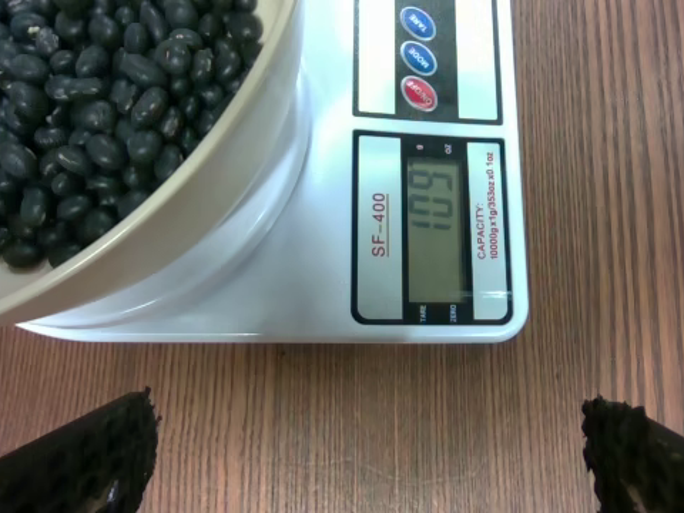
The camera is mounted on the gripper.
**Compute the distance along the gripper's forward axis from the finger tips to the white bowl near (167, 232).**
6 mm

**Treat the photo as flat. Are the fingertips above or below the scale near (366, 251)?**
below

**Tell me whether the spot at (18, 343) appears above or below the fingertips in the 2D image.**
above

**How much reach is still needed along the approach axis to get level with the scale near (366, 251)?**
71 mm

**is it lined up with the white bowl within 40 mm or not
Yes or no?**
no

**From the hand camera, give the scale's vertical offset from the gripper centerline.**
5 mm up

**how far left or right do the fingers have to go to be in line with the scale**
4 mm to the left

